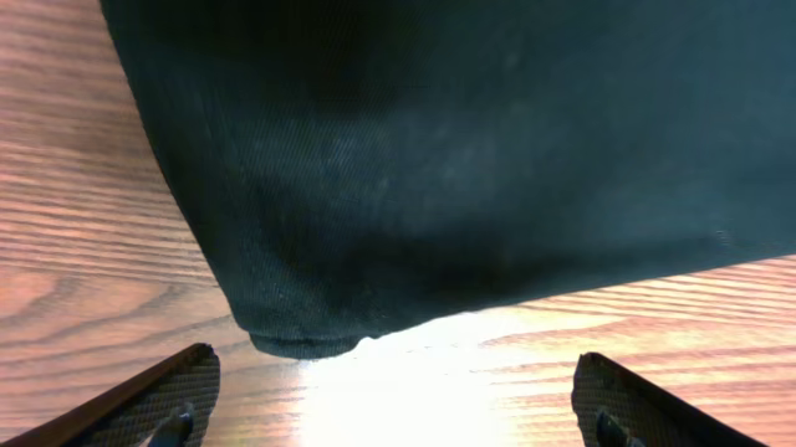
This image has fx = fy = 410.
do i go right to grab the black garment @ <440, 157>?
Answer: yep
Quick check: fingertips to the black garment @ <440, 157>, along the approach axis, how far (millimeters)? Digits only.
Answer: 29
